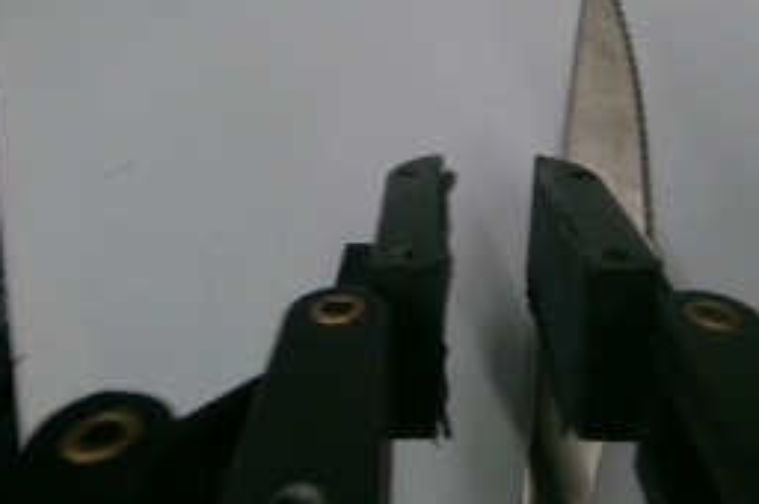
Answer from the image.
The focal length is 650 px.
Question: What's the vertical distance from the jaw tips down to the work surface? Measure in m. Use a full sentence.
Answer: The tool tip's height over the work surface is 0.020 meters.

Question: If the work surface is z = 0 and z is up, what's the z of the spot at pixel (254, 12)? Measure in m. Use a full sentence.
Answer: Measured up from the work surface, the spot at pixel (254, 12) is at 0.000 meters.

